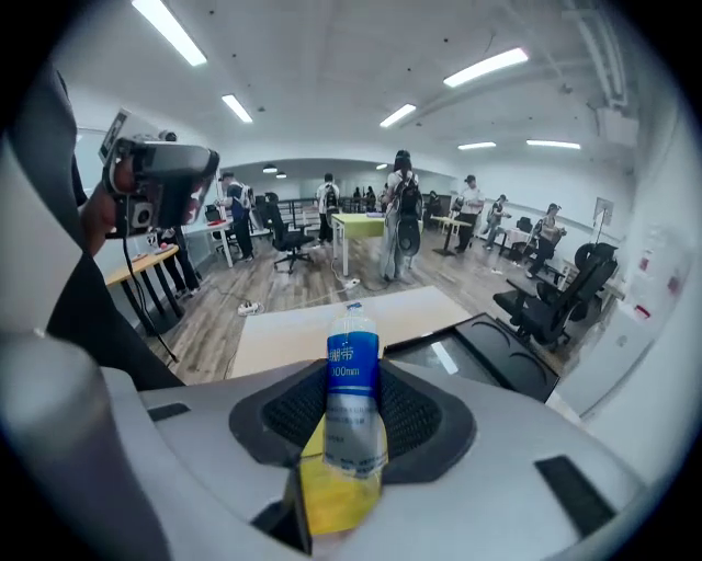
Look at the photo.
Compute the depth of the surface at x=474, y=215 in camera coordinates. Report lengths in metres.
3.10
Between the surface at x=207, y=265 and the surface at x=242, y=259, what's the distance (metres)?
0.77
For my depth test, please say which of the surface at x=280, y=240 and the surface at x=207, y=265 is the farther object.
surface at x=207, y=265
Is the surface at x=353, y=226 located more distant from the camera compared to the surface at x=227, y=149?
no
